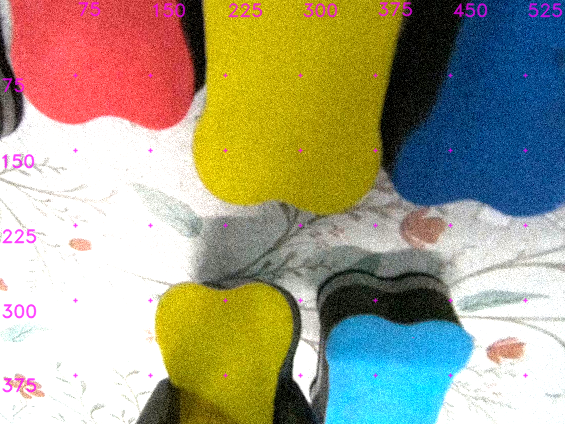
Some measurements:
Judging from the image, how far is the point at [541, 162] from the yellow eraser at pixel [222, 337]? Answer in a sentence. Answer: In the real scene, the point at [541, 162] and the yellow eraser at pixel [222, 337] are separated by 7.7 cm, point to point.
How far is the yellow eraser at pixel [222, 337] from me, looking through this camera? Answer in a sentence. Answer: The yellow eraser at pixel [222, 337] appears at a camera distance of 8.9 cm.
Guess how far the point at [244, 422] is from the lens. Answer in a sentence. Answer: The z-distance from the camera to the point at [244, 422] is 8.4 cm.
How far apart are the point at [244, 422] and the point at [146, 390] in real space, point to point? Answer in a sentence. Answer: Between the point at [244, 422] and the point at [146, 390], the distance is 8.6 cm.
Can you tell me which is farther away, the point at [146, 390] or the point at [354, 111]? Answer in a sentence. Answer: Between the point at [354, 111] and the point at [146, 390], the one that lies farther from the camera is the point at [146, 390].
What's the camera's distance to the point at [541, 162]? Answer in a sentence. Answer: Along the camera's viewing axis, the point at [541, 162] is 7.3 cm out.
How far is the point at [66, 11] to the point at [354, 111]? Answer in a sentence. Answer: Measured in 3D, the distance from the point at [66, 11] to the point at [354, 111] is 5.7 cm.
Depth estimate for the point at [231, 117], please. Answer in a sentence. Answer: The image puts the point at [231, 117] at a depth of 6.9 cm.
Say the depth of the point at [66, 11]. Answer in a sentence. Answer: The image puts the point at [66, 11] at a depth of 5.8 cm.
